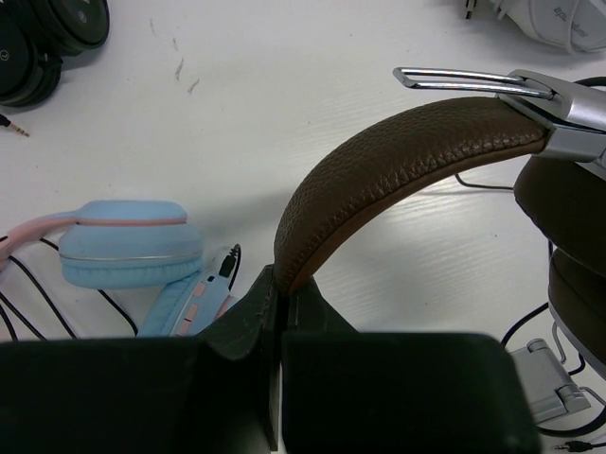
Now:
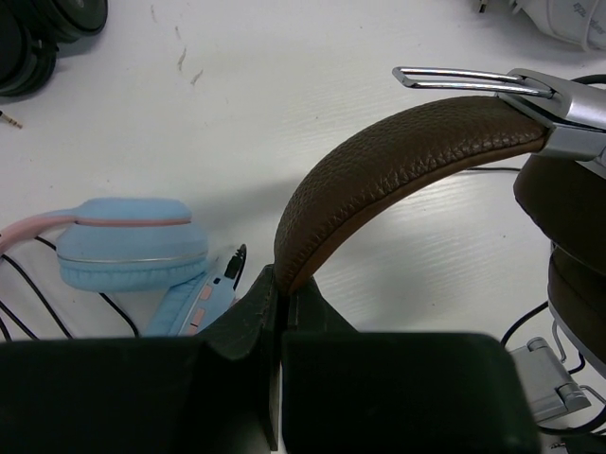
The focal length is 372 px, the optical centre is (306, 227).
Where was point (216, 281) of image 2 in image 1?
[210, 279]
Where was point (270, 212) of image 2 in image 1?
[264, 214]
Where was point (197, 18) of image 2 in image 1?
[193, 30]
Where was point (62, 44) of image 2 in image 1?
[66, 57]
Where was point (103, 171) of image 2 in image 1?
[105, 176]
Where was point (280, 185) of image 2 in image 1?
[276, 192]
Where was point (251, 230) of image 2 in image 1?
[247, 234]
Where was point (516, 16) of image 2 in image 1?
[501, 21]
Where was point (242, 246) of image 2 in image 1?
[236, 246]
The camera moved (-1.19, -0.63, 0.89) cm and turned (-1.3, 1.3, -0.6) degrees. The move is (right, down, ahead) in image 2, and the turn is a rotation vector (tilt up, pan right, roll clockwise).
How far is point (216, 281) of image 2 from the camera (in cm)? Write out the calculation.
In image 1: (210, 279)
Lens distortion: small
Without the rotation = (210, 279) rotated by (1.3, -1.3, 0.6) degrees = (201, 270)
Shift in x = 201 − 216 = -15 px
Pixels from centre = 201 − 306 = -105 px
Depth = (focal length × move right − pixels from centre × move ahead) / shift = (372 × (-1.19) − (-105) × 0.89) / (-15) = (-442.68 − (-93.45)) / (-15) = -349.23 / (-15) = 23.3 cm
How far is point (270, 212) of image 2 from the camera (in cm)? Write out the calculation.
In image 1: (264, 214)
Lens distortion: small
Without the rotation = (264, 214) rotated by (1.3, -1.3, 0.6) degrees = (256, 205)
Shift in x = 256 − 270 = -14 px
Pixels from centre = 256 − 306 = -50 px
Depth = (focal length × move right − pixels from centre × move ahead) / shift = (372 × (-1.19) − (-50) × 0.89) / (-14) = (-442.68 − (-44.5)) / (-14) = -398.18 / (-14) = 28.4 cm
